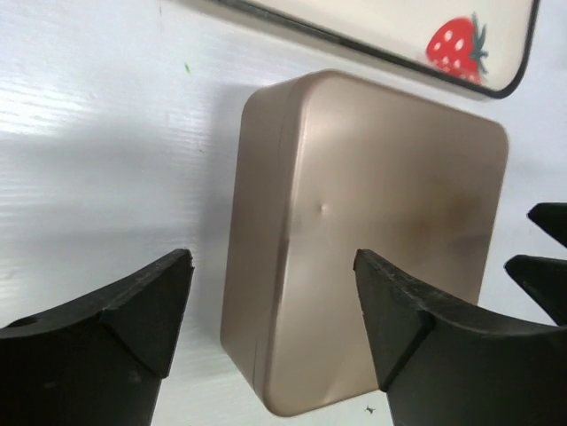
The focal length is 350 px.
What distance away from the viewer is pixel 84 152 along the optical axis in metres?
0.171

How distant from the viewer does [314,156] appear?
164mm

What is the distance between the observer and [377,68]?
0.255 metres

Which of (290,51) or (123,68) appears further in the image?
(290,51)

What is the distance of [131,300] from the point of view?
0.305ft

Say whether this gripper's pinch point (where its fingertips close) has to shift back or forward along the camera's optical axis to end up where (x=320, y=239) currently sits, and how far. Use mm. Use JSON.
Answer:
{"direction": "forward", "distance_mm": 25}

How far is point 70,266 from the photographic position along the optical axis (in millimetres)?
177

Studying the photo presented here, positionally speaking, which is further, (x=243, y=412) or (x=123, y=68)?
(x=243, y=412)

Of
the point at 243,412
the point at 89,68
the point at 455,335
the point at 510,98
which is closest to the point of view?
the point at 455,335

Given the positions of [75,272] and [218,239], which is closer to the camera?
[75,272]

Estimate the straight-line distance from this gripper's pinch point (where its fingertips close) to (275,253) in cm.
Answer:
2.4

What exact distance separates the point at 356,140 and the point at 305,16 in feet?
0.327

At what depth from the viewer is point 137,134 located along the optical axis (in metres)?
0.182

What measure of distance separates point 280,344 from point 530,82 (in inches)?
14.96

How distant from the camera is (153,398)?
0.358 ft

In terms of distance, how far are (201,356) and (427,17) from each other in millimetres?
300

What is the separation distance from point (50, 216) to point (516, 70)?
392 millimetres

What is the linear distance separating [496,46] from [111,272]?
369 mm

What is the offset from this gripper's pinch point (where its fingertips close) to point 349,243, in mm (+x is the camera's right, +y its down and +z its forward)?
(39, -3, 35)

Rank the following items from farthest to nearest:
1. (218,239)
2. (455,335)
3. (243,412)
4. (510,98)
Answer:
1. (510,98)
2. (243,412)
3. (218,239)
4. (455,335)

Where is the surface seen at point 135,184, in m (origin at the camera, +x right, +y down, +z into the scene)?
(-0.081, -0.018, 0.186)

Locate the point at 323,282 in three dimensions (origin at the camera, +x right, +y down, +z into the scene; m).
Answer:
(0.020, 0.034, 0.180)

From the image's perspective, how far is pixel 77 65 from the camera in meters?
0.163

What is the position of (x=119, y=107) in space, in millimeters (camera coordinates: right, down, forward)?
(-85, -56, 175)

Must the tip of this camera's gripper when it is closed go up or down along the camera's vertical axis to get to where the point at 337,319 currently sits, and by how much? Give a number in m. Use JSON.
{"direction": "down", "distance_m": 0.039}

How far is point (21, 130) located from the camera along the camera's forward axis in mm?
157
